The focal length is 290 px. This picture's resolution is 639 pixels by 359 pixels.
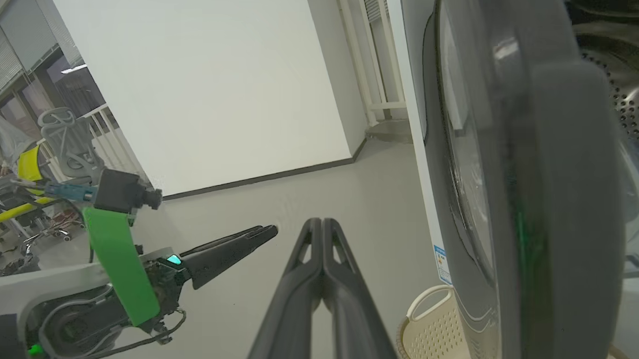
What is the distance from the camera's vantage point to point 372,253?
33.94 inches

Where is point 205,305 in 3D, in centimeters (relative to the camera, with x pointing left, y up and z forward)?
(36.0, -40.2, 88.4)

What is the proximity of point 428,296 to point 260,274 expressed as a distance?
587 millimetres

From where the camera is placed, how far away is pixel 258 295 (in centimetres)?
83.7

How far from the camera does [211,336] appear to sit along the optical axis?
744 millimetres

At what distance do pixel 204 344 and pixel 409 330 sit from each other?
0.546 m

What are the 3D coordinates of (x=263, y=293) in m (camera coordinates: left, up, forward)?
(0.167, -0.348, 0.849)

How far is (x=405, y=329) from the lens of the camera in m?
0.477

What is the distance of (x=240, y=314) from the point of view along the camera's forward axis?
31.02 inches

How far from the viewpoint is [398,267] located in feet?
2.539

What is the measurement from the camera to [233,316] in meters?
0.787

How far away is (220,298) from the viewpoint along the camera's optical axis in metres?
0.892
